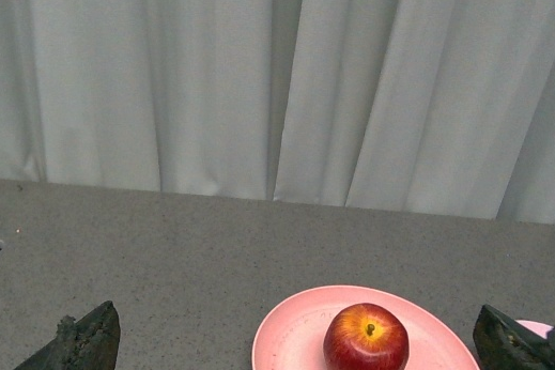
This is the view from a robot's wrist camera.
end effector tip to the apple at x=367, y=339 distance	30.8 centimeters
